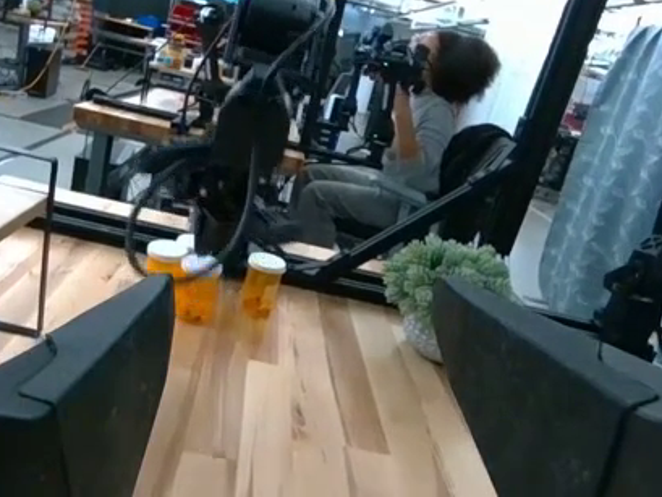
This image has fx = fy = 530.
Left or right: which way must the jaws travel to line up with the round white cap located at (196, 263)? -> left
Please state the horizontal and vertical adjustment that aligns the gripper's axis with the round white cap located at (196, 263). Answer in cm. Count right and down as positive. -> -8.4, 18.0
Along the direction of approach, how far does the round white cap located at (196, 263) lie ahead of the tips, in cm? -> 39.1
